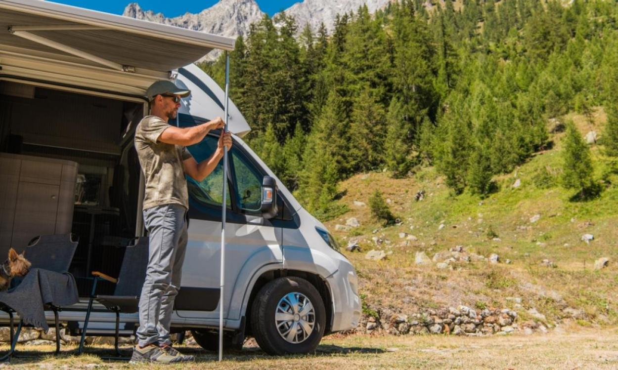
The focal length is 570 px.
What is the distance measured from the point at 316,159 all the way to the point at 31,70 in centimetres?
4104

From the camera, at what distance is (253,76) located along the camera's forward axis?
6253 cm

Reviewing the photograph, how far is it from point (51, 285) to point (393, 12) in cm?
7112

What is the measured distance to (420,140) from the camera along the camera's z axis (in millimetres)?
49188

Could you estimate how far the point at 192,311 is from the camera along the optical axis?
5359 mm

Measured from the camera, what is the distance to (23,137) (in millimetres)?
7570

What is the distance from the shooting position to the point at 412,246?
1188 inches

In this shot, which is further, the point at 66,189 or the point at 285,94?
the point at 285,94

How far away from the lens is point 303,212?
6.01m

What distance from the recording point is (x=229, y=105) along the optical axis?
6129 millimetres

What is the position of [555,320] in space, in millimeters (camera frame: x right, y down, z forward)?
(5190, 2847, 11898)

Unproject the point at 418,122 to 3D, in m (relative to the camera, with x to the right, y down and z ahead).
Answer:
(10.42, -6.00, 54.12)

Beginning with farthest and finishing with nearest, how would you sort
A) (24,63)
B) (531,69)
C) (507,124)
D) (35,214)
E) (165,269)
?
1. (531,69)
2. (507,124)
3. (35,214)
4. (24,63)
5. (165,269)

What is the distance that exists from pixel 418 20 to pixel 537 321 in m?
59.7

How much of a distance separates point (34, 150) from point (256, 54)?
191 feet

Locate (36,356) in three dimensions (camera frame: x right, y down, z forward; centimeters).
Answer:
(-240, 151, 498)

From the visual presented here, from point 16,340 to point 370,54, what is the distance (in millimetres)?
58529

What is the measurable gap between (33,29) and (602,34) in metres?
89.3

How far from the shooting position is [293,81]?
63531mm

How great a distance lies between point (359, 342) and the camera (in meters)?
9.00

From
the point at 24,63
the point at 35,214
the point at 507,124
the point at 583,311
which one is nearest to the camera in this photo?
the point at 24,63

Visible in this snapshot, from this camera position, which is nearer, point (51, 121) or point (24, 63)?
point (24, 63)

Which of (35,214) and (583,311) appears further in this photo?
(583,311)
